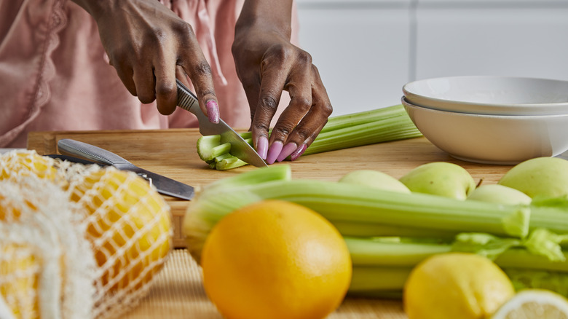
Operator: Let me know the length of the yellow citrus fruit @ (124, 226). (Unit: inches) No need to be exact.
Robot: Probably 4 inches.
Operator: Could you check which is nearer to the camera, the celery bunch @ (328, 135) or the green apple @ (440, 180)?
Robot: The green apple is closer.
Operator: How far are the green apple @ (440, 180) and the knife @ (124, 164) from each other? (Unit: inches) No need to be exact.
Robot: Around 14 inches.
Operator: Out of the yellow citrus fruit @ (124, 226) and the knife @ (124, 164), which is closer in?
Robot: The yellow citrus fruit is closest.
